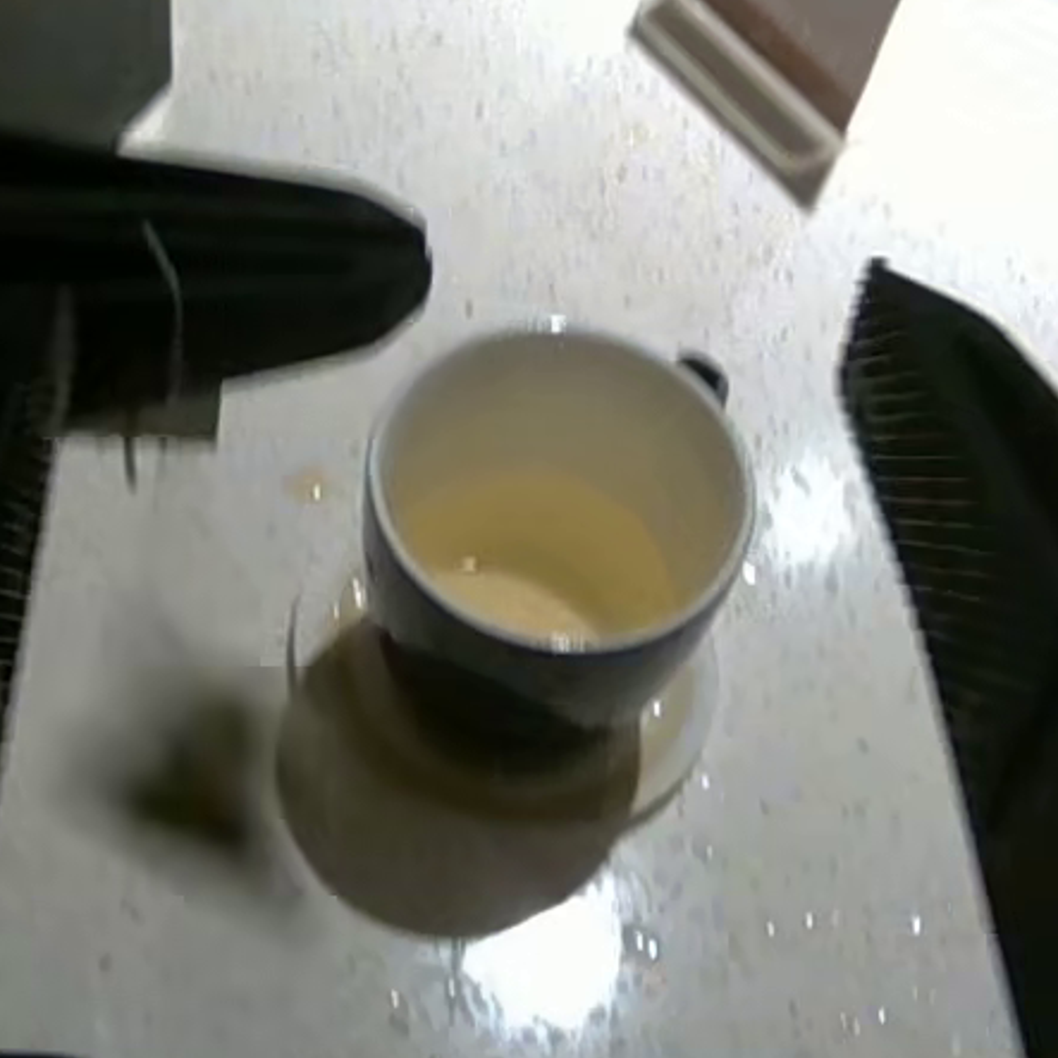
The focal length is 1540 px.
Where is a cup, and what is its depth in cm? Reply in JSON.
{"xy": [555, 447], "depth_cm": 39.5}
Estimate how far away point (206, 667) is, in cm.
42.7
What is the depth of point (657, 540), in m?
0.383
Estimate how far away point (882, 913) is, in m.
0.389
